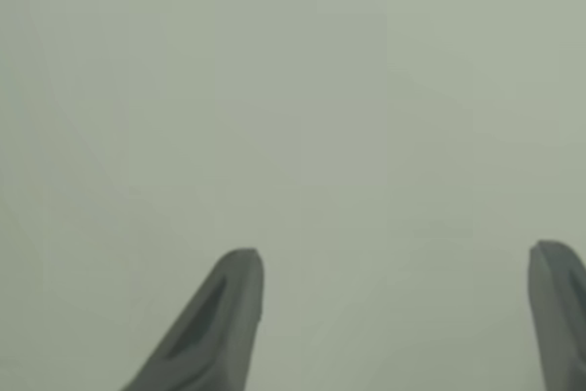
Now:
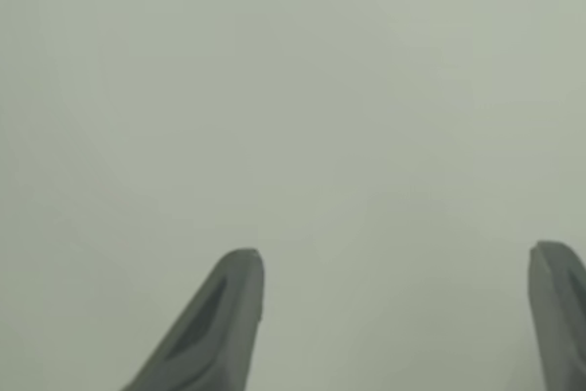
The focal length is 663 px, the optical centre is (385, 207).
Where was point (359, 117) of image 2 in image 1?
[386, 153]
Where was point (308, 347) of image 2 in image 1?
[333, 366]
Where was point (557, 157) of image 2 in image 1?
[570, 191]
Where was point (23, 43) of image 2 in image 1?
[75, 83]
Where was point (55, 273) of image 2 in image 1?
[96, 295]
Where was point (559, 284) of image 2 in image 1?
on the gripper
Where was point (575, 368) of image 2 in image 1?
on the gripper
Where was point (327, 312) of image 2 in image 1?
[352, 333]
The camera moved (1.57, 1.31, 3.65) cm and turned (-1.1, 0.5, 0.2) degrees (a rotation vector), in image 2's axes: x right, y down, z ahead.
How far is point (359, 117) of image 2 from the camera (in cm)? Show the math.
In image 1: (386, 153)
Lens distortion: small
Corrected for the turn = (386, 153) rotated by (1.1, -0.5, -0.2) degrees = (380, 140)
Shift in y = 140 − 117 = 23 px
Pixels from centre = 140 − 207 = -67 px
Depth = (focal length × move down − pixels from centre × move ahead) / shift = (663 × 1.31 − (-67) × 3.65) / 23 = (868.53 − (-244.55)) / 23 = 1113.08 / 23 = 48.4 cm
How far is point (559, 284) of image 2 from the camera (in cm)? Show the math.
In image 1: it moves with the camera, so can't triangulate
Estimated depth ≈ 9.8 cm
